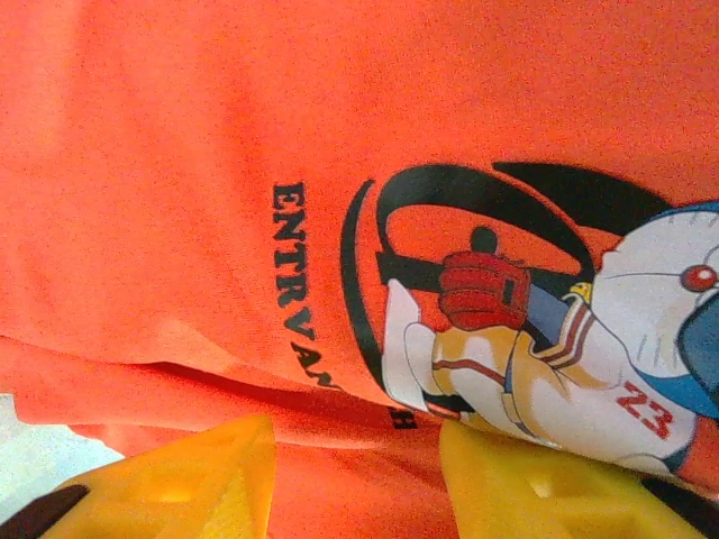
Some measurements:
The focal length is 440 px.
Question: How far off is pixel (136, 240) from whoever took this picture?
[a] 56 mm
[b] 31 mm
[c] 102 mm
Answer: [c]

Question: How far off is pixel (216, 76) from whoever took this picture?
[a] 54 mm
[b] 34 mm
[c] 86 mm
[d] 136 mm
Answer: [c]

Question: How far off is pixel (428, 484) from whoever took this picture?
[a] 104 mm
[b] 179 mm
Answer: [a]

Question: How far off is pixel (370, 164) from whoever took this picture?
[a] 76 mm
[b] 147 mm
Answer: [a]

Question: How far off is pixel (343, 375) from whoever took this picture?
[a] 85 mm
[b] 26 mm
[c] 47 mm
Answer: [a]

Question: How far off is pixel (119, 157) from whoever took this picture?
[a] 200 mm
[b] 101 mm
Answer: [b]

